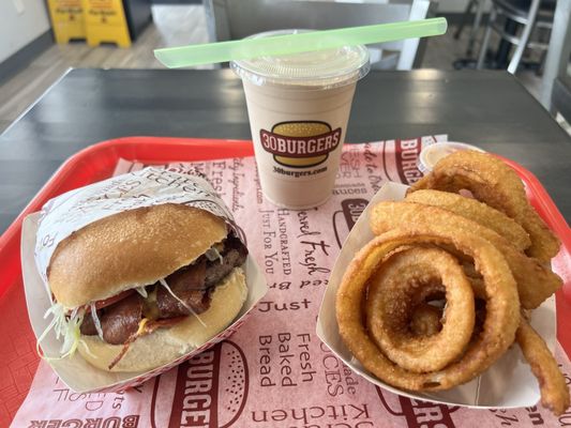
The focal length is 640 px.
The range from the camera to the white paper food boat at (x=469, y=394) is 346 millimeters.
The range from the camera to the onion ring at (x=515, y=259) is 336 millimeters.
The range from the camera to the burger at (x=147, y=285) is 360 millimeters.
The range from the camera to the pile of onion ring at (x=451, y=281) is 328 millimeters.
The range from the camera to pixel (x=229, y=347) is 383 millimeters.
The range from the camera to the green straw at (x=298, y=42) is 399 millimeters.
